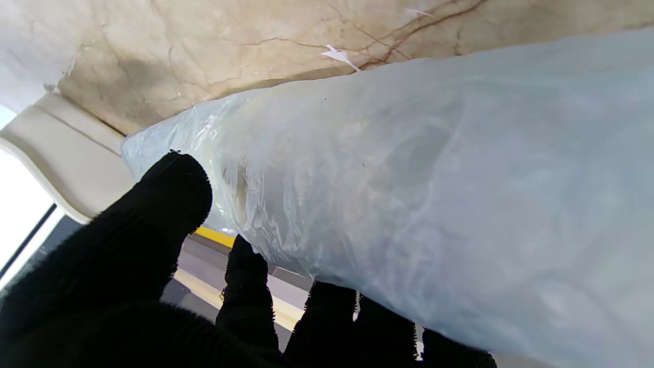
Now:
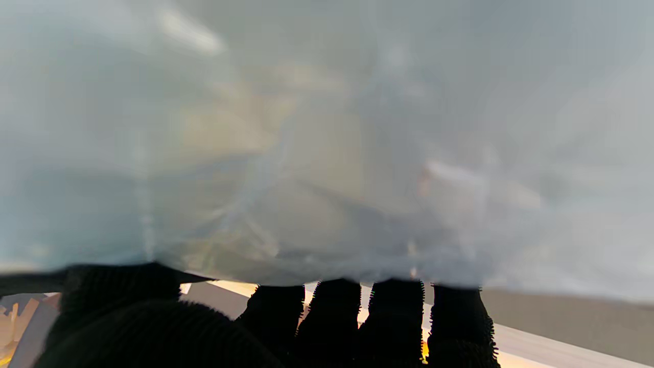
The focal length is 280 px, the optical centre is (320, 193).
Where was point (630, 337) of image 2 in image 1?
out of view
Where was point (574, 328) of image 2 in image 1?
out of view
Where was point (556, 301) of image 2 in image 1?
out of view
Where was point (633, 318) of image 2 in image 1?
out of view
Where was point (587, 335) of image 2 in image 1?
out of view
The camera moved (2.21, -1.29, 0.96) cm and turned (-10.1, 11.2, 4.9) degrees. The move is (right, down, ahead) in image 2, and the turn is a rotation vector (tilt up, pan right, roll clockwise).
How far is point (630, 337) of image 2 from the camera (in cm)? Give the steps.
Match in image 1: out of view, so can't triangulate
Estimated depth ≈ 31.6 cm
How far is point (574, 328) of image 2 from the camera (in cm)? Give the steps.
Match in image 1: out of view, so can't triangulate
Estimated depth ≈ 33.4 cm
